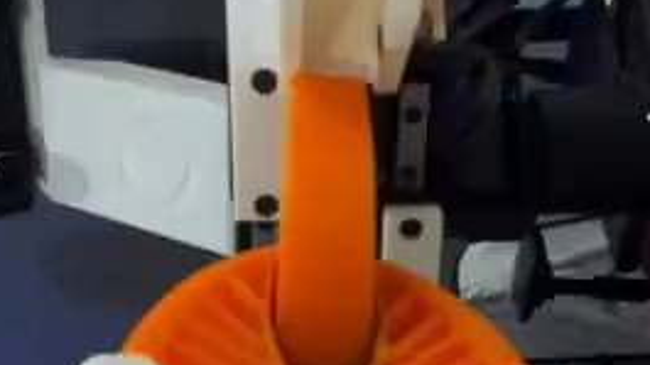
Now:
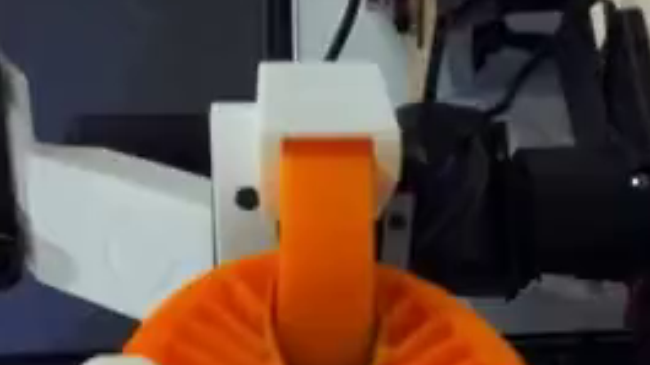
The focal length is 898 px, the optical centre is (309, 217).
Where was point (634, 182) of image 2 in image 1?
[648, 117]
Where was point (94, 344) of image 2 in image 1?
out of view
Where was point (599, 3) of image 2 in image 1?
out of view
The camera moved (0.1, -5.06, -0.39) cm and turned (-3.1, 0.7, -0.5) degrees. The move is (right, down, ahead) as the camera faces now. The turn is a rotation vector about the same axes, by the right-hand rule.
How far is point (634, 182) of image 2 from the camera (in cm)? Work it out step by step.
In image 1: (648, 117)
Lens distortion: small
Without the rotation = (648, 117) rotated by (3.1, -0.7, 0.5) degrees = (639, 71)
Parallax in y = 71 - 182 = -111 px
Pixels from centre = 71 - 217 = -146 px
Depth = (focal length · move down - pixels from centre · move ahead) / parallax = (898 · (-5.06) - (-146) · (-0.39)) / (-111) = (-4543.88 - 56.94) / (-111) = -4600.82 / (-111) = 41.4 cm
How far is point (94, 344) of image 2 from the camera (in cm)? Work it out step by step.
In image 1: out of view, so can't triangulate
Depth by eye ≈ 222.3 cm
